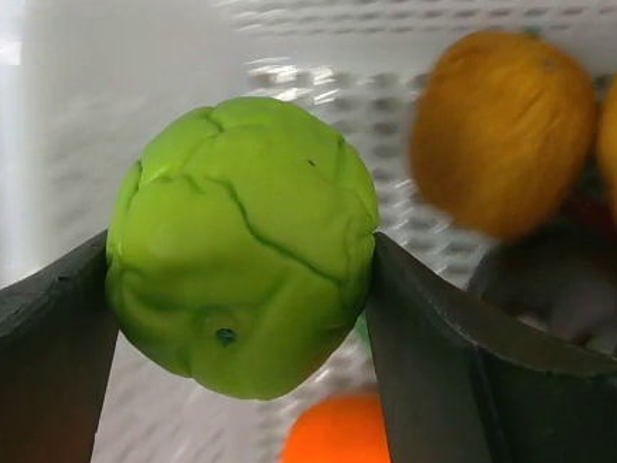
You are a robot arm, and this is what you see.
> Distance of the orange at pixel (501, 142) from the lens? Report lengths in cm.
16.7cm from the camera.
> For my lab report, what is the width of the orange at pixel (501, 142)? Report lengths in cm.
5.3cm wide.
